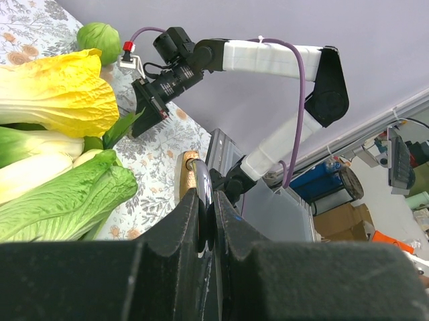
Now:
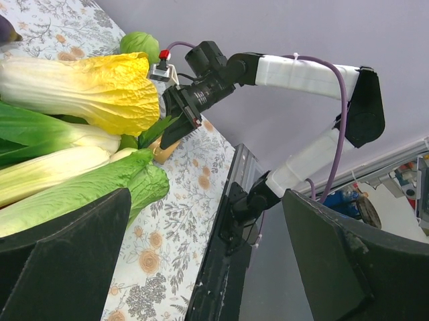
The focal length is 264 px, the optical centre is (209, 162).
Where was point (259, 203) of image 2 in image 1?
[235, 188]
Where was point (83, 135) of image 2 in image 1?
[41, 142]
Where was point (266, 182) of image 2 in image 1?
[241, 167]
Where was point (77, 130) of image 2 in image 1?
[34, 138]
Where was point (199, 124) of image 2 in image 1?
[165, 115]
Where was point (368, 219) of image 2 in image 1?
[350, 188]
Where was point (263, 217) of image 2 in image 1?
[243, 200]
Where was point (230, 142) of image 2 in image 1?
[206, 128]
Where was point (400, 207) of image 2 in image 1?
[380, 173]
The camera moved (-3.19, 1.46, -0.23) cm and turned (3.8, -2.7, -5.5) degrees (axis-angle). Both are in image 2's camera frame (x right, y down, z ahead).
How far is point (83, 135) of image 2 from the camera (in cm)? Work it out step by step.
Match in image 1: (41, 142)
Lens distortion: small
Without the rotation = (41, 142) rotated by (-3.8, 2.7, 5.5) degrees = (60, 145)
Disparity in x = 60 − 83 = -23 px
Pixels from centre = 60 − 209 = -149 px
Depth = (focal length × move right − pixels from centre × move ahead) / disparity = (264 × (-3.19) − (-149) × (-0.23)) / (-23) = (-842.16 − 34.27) / (-23) = -876.43 / (-23) = 38.1 cm
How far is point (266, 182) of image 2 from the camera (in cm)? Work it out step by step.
Match in image 1: (241, 167)
Lens distortion: small
Without the rotation = (241, 167) rotated by (-3.8, 2.7, 5.5) degrees = (252, 188)
Disparity in x = 252 − 266 = -14 px
Pixels from centre = 252 − 209 = 43 px
Depth = (focal length × move right − pixels from centre × move ahead) / disparity = (264 × (-3.19) − 43 × (-0.23)) / (-14) = (-842.16 − (-9.89)) / (-14) = -832.27 / (-14) = 59.4 cm
